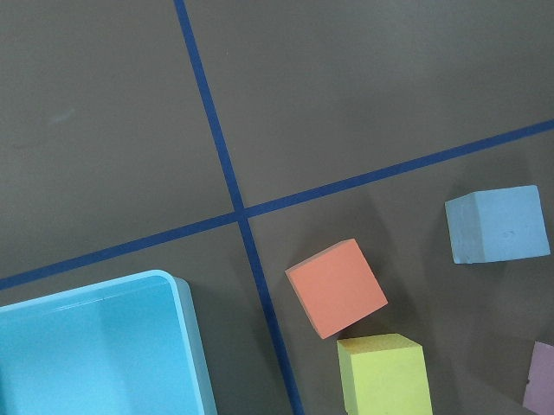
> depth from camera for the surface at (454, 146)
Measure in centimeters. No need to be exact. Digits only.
41
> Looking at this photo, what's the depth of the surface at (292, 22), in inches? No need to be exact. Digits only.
16
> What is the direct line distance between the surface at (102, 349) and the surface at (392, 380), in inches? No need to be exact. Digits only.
10
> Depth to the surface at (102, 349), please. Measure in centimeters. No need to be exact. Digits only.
37
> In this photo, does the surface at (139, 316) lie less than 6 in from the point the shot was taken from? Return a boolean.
false
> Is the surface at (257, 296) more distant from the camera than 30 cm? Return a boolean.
true
